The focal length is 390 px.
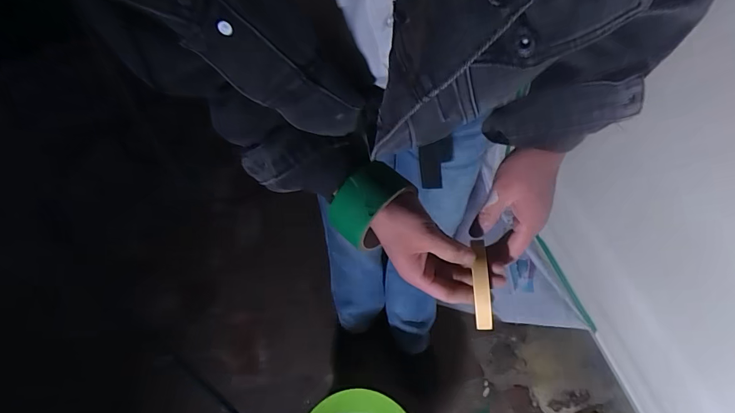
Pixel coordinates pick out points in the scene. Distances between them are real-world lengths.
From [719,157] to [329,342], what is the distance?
0.947 metres

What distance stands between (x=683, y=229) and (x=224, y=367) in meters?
1.182

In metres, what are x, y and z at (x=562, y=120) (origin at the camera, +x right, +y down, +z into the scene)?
(0.178, -0.078, 0.358)

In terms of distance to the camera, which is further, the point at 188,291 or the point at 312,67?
the point at 188,291

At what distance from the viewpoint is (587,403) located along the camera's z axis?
1050mm

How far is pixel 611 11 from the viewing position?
0.713 ft

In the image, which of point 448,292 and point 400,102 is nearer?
point 400,102

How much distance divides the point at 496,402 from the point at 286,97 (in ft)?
3.489

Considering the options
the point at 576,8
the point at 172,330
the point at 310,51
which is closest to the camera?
the point at 576,8

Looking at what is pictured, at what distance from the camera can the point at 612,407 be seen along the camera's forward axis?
1.037m

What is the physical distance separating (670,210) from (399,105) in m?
0.744

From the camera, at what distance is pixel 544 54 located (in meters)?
0.244

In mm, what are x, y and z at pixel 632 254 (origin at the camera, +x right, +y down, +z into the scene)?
(532, 96, 790)

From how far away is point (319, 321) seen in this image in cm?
110.7

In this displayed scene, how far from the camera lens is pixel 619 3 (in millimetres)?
214

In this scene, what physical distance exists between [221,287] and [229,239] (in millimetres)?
191

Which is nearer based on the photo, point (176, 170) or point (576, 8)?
point (576, 8)

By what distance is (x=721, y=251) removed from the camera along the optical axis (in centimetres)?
67.7

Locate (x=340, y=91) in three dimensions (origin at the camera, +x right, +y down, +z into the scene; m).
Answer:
(-0.020, -0.086, 0.295)

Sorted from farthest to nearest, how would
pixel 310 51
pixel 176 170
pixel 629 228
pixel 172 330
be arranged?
pixel 176 170, pixel 172 330, pixel 629 228, pixel 310 51

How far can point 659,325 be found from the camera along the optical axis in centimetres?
73.9

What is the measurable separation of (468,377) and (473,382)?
18mm

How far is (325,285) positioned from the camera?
45.67 inches
